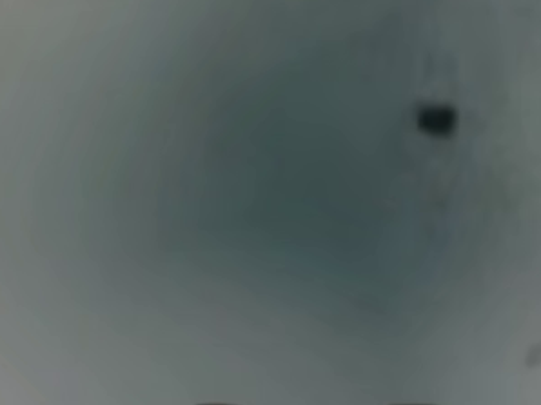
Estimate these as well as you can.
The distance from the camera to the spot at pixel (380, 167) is 31cm.
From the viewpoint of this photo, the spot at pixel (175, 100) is 32cm away.
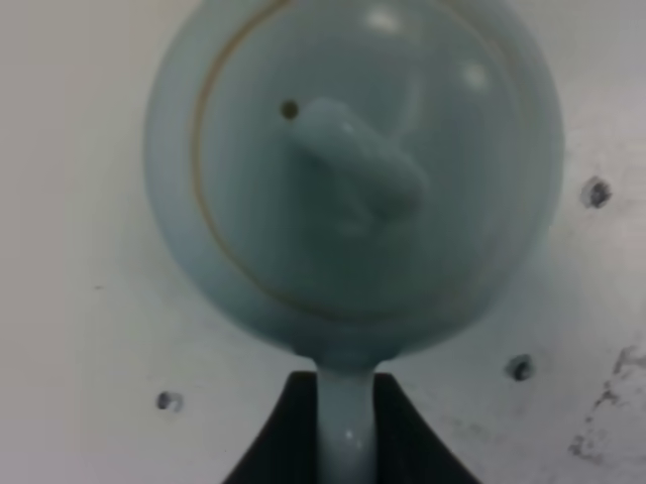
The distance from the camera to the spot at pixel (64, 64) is 24cm.
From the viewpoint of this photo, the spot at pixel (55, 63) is 24cm away.
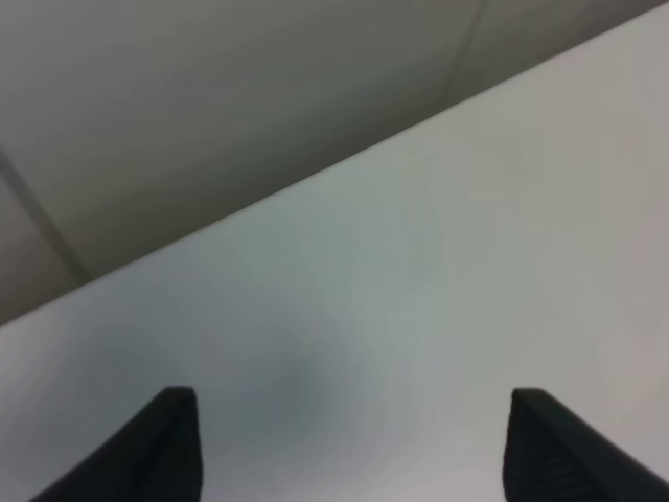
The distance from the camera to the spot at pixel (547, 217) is 27cm.
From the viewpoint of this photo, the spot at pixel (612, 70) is 30cm away.
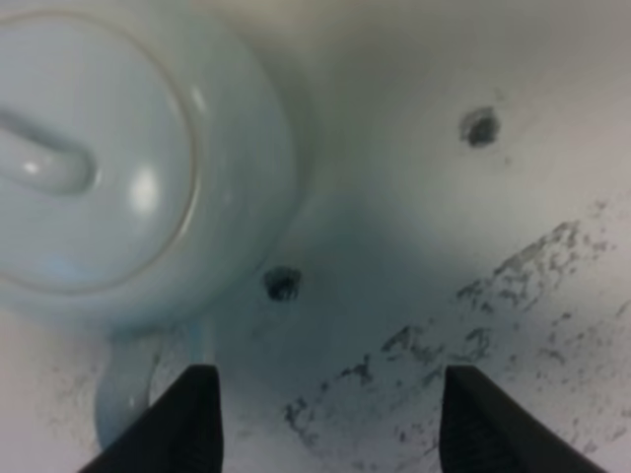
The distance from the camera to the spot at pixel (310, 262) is 16cm.
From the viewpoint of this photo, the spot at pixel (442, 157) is 15cm away.
